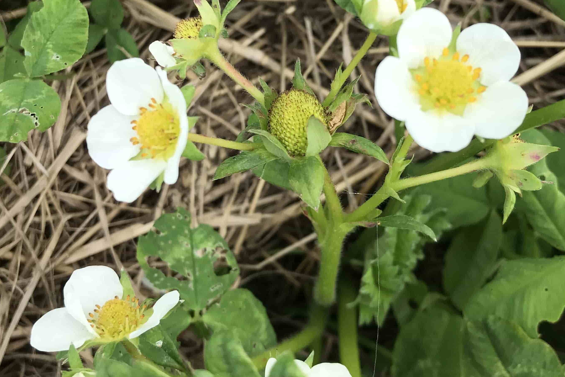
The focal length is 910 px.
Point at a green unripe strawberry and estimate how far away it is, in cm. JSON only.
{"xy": [294, 119], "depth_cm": 15.3}
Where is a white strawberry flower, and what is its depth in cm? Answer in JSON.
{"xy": [451, 83], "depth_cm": 15.4}
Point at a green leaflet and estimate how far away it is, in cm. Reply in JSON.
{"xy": [525, 292], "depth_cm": 19.6}
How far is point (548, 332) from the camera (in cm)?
23.2
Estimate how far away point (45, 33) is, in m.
0.193
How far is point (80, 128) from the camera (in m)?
0.227
